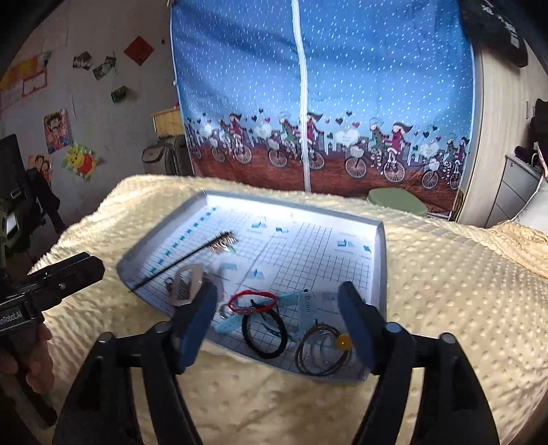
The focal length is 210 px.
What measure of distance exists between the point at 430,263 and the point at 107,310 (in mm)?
469

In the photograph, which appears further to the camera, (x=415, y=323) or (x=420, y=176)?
(x=420, y=176)

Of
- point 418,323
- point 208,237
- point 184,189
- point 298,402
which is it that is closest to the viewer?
point 298,402

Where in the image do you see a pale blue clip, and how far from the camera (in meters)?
[303,308], 0.191 meters

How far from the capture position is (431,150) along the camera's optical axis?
656 mm

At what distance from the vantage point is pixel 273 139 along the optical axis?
0.907 m

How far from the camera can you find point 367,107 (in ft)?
2.175

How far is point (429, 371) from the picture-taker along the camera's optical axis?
5.0 centimetres

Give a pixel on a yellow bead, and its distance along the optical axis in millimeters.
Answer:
(343,342), 178 millimeters

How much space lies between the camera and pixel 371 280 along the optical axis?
25.7 cm

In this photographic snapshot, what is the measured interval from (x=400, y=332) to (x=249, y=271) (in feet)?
0.765

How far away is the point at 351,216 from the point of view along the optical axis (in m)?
0.326

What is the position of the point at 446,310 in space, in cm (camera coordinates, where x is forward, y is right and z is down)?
(17.9, 20.9, 9.7)

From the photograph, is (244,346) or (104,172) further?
(104,172)

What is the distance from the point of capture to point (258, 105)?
830 mm

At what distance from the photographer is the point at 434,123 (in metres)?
0.579

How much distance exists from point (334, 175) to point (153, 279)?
2.766ft

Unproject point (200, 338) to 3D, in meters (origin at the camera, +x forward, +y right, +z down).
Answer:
(0.078, -0.032, 0.046)

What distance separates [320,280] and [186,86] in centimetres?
122.5
